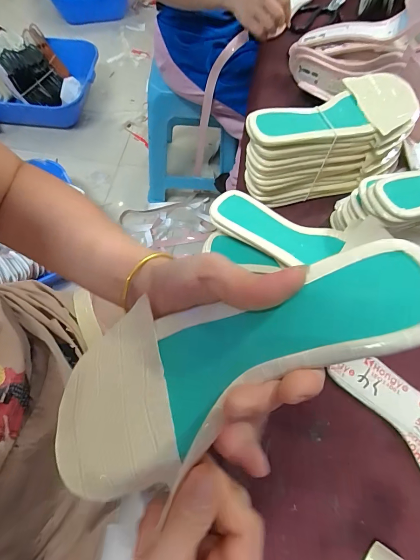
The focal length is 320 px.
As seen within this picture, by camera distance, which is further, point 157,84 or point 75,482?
point 157,84

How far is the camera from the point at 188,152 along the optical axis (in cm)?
145.6

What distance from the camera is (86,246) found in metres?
0.25

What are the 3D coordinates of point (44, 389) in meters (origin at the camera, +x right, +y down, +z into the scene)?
(-0.166, 0.110, 0.312)

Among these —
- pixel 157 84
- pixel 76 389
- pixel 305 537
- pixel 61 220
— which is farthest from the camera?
pixel 157 84

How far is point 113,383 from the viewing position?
0.647ft

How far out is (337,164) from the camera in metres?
0.44

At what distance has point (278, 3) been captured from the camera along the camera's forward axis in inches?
21.34

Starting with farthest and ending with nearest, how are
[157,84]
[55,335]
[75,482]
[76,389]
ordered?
[157,84] > [55,335] > [76,389] > [75,482]

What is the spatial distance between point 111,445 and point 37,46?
1846 mm

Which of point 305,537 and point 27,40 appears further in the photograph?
point 27,40

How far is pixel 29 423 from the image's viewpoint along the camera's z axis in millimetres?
300

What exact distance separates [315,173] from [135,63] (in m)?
1.74

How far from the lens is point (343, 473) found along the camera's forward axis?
0.33 meters

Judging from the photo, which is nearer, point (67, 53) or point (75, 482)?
point (75, 482)

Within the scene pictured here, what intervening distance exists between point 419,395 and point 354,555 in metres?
0.17

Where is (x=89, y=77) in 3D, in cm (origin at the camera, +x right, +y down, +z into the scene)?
(-55.0, -91.9, 141.9)

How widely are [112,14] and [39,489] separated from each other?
241.1 centimetres

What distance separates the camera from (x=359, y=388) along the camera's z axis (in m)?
0.36

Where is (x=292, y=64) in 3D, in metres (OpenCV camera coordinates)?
(0.152, -0.403, 0.595)

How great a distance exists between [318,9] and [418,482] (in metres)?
0.87

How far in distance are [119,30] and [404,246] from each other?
7.351 ft

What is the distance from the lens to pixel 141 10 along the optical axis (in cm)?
183.5
